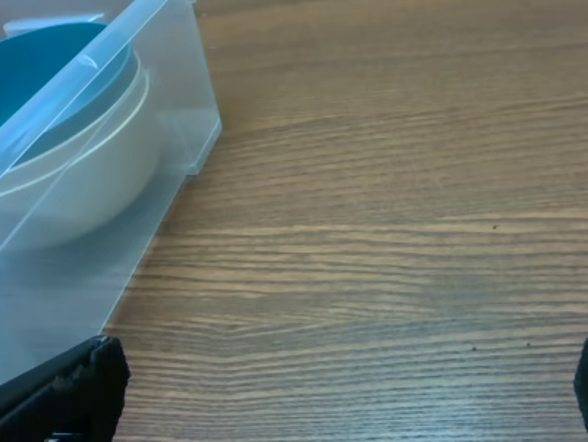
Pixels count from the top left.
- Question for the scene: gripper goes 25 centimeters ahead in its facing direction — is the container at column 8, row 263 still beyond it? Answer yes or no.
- no
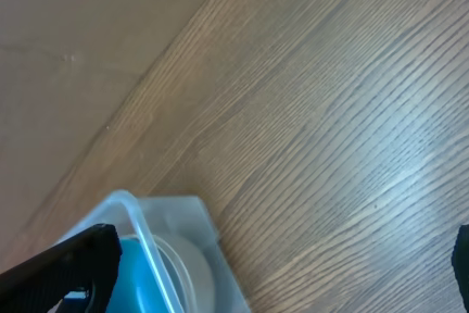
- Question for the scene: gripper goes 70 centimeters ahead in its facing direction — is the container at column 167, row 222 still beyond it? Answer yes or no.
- no
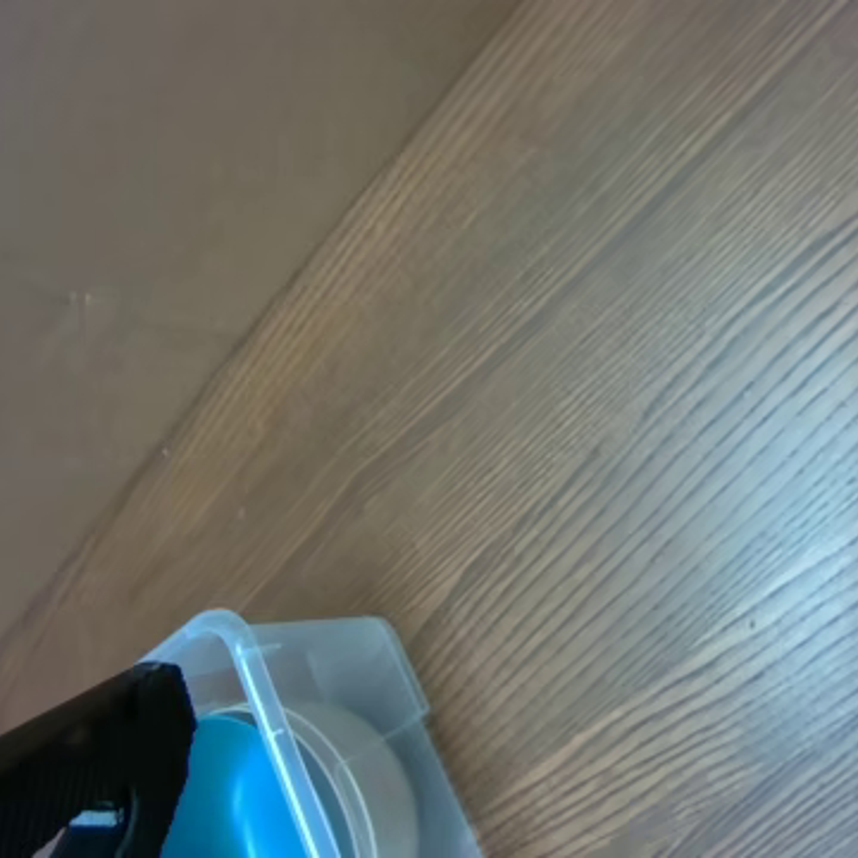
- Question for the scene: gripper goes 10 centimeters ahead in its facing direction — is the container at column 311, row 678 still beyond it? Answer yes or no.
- yes
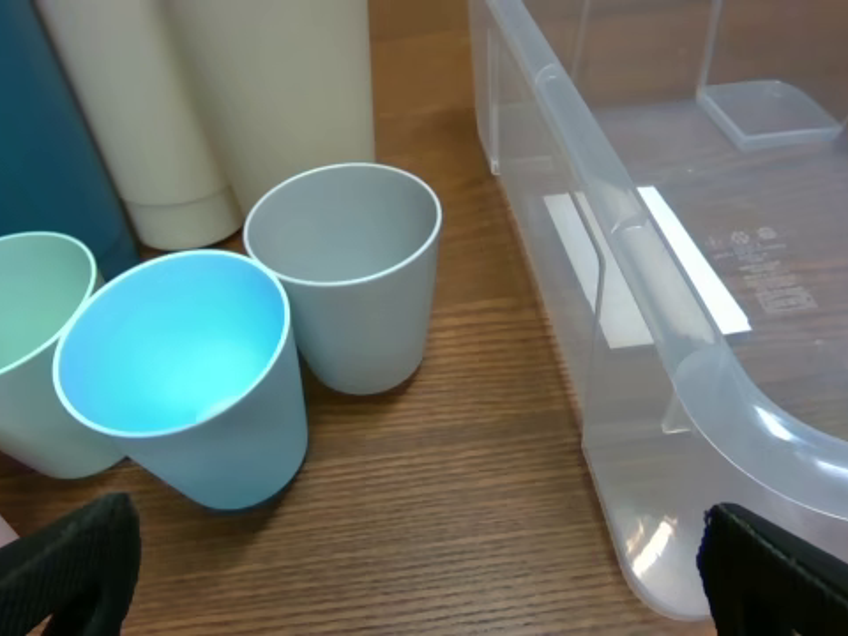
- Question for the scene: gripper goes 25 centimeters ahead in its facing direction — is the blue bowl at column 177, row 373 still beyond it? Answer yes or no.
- no
